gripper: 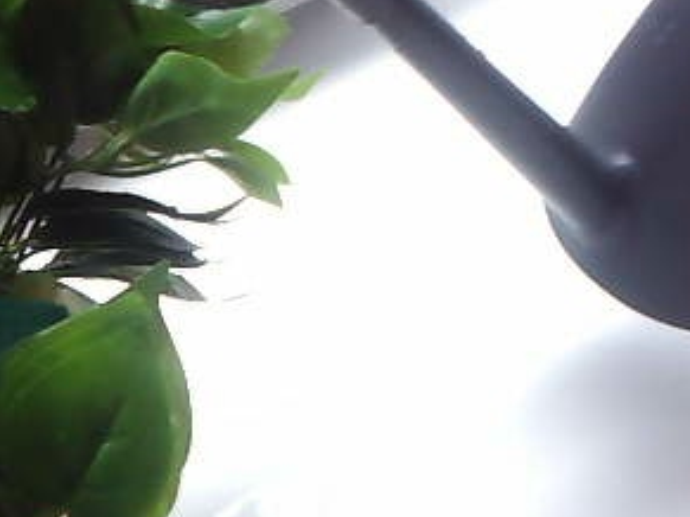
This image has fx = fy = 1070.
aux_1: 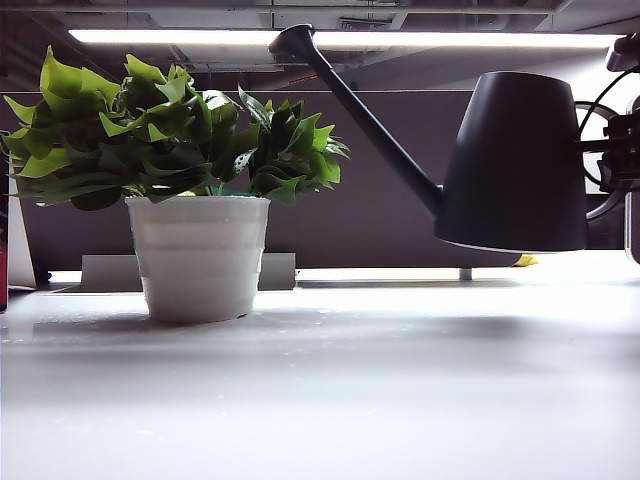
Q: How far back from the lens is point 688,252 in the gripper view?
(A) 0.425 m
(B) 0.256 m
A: A
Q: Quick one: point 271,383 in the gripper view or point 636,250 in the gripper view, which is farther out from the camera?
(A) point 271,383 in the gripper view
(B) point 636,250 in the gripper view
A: A
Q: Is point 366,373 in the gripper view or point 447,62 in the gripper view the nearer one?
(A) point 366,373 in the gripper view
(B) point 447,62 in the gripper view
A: B
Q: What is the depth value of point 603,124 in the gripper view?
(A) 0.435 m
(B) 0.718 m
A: A
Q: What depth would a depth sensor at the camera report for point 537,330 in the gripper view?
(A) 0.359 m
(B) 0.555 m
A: B
